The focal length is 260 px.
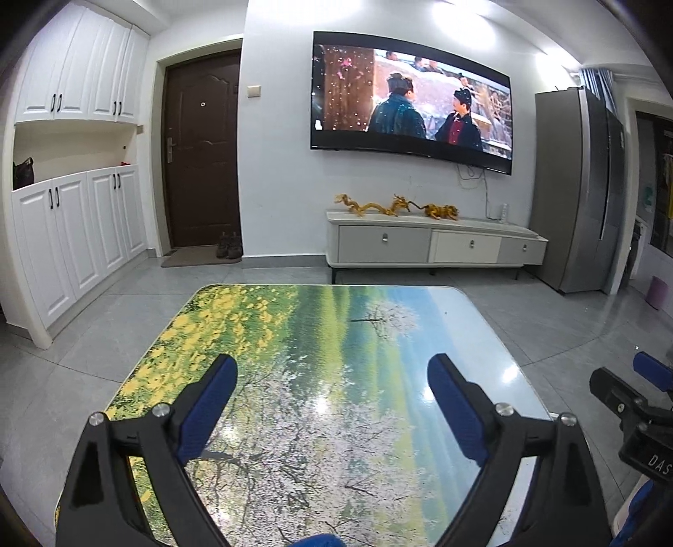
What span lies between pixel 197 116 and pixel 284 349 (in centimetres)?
248.2

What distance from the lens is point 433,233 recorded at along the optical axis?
59.27 inches

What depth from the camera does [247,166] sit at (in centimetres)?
152.3

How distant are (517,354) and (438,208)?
1.067 m

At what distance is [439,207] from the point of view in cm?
170.9

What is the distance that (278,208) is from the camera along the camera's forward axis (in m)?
1.662

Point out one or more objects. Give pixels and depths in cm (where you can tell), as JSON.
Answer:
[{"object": "white TV cabinet", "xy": [433, 244], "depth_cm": 154.0}, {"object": "wall television", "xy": [410, 101], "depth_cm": 132.5}, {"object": "grey fridge", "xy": [576, 189]}, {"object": "brown door", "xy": [202, 156], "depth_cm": 196.5}, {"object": "landscape-printed table", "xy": [337, 328], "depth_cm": 41.0}]

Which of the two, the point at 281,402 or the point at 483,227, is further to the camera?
the point at 483,227

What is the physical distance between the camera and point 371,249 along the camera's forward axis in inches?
59.71

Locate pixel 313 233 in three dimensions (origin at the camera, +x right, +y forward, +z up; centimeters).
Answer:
(-13.4, 175.0, 34.3)

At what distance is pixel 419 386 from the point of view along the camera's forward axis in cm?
29.5

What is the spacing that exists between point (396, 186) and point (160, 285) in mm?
1801

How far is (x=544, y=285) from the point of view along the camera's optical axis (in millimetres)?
1644

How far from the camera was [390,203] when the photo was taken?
168.7cm

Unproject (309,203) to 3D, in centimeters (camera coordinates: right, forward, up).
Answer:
(-15.7, 165.7, 53.1)

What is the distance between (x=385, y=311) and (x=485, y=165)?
1.744m

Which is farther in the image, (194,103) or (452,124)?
(194,103)

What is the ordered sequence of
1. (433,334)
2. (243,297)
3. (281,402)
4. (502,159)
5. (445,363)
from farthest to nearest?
(502,159) > (243,297) > (433,334) > (281,402) > (445,363)
